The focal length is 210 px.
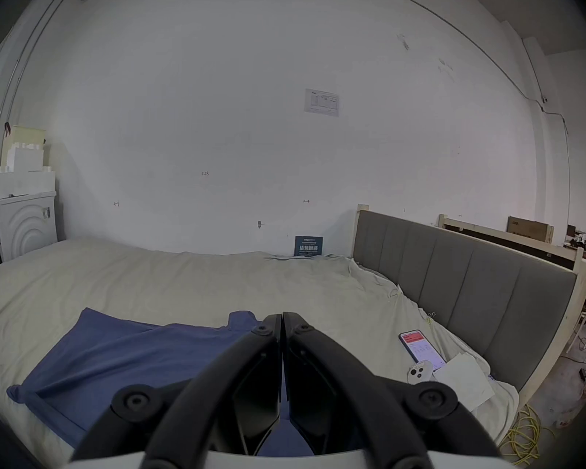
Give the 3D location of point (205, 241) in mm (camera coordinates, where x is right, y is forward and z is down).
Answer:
(-526, 1176, 44)

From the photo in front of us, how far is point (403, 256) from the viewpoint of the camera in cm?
75.3

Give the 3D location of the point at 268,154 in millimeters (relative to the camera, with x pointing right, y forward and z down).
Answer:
(-140, 1137, -463)

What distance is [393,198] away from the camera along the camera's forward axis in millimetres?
1327

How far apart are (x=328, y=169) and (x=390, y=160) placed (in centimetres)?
46.9

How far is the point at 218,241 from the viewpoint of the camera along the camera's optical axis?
1192mm

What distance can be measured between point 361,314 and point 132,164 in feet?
4.778

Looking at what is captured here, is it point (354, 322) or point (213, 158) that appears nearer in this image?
point (354, 322)

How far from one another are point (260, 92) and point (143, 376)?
1378mm

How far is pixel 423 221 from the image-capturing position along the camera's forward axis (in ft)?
4.636

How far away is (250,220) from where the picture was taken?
1.200 m

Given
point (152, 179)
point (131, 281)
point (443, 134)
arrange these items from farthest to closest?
point (443, 134) → point (152, 179) → point (131, 281)

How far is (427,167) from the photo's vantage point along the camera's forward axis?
4.351ft

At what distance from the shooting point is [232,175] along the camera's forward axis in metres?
1.128

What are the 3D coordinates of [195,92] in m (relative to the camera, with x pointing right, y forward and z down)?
(-0.586, 0.972, -0.854)

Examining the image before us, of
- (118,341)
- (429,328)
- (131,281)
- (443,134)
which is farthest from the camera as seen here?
(443,134)

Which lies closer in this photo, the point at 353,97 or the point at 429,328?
the point at 429,328

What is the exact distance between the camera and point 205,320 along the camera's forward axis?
53.9cm

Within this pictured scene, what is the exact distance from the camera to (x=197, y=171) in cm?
108.7

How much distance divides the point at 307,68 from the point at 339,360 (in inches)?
58.05

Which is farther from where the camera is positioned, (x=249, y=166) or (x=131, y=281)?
(x=249, y=166)

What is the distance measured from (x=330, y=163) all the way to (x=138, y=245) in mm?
1334

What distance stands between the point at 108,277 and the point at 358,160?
58.28 inches
